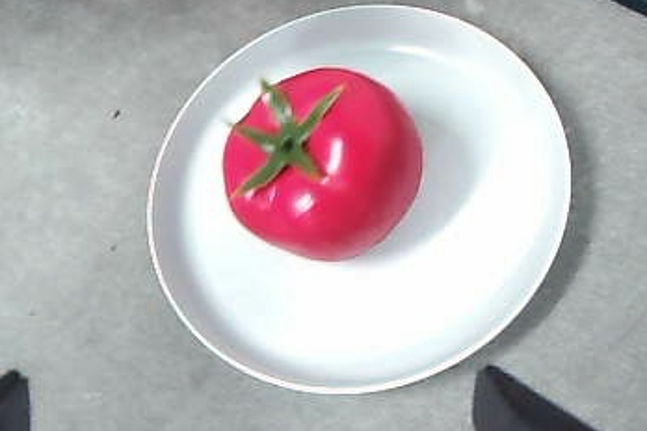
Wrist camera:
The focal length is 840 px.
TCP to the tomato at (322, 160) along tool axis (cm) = 20.3
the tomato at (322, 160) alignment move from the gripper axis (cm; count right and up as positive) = 2.7, -3.3
